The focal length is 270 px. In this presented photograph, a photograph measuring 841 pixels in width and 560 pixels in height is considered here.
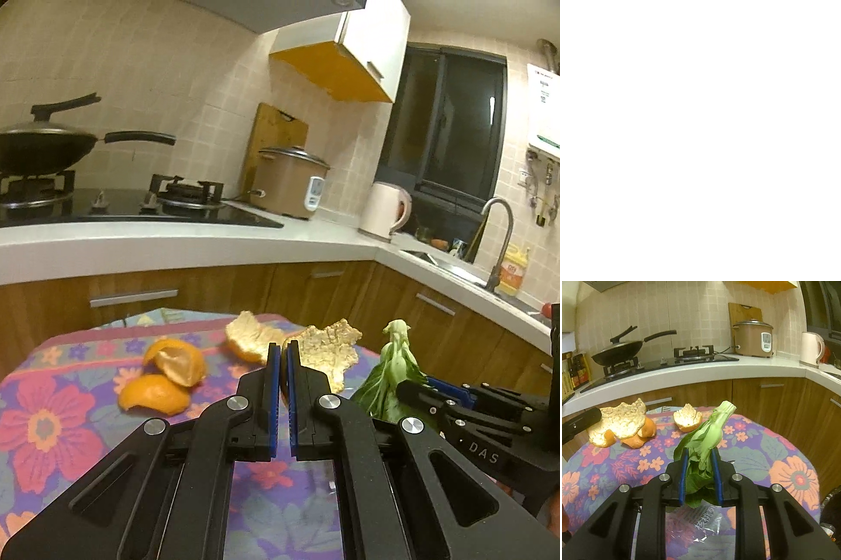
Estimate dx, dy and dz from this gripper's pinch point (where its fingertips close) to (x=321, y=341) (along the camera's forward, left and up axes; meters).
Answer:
(0.030, -0.024, -0.001)

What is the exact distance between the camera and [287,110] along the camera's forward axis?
3.484ft

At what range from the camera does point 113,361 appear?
253mm

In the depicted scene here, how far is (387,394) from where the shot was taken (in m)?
0.192

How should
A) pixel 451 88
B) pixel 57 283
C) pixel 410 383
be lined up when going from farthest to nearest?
pixel 451 88, pixel 57 283, pixel 410 383

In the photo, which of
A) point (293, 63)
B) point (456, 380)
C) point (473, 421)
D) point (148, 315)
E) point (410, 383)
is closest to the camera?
point (473, 421)

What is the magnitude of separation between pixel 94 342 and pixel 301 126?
1250 mm

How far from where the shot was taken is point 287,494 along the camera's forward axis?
16.6cm

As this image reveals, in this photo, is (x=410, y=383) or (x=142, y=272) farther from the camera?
(x=142, y=272)

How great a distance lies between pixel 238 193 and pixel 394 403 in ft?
3.456

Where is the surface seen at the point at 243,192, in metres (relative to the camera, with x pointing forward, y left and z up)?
(1.067, 0.154, 0.369)

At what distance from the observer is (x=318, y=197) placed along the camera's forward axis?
925 millimetres

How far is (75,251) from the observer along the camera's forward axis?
26.1 centimetres

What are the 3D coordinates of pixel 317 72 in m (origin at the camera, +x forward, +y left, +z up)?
(0.936, -0.166, 0.964)

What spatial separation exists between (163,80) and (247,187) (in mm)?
573

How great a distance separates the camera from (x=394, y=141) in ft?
4.588

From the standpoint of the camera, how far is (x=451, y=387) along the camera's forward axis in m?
0.168

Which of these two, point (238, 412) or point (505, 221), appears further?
point (505, 221)

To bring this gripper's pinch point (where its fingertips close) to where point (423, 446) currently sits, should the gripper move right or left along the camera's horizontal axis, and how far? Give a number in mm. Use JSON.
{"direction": "right", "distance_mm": 38}

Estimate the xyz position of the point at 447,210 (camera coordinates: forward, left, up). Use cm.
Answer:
(119.0, -90.1, 38.4)

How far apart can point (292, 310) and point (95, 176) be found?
0.758 metres

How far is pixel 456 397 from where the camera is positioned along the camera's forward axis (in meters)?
0.159

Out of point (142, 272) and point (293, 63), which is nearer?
point (142, 272)

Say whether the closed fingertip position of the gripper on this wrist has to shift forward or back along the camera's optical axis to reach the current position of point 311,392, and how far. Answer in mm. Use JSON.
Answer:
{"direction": "back", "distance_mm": 41}

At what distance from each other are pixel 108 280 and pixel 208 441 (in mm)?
345

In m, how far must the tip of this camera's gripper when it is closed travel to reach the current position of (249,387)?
0.040

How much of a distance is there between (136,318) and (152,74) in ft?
2.728
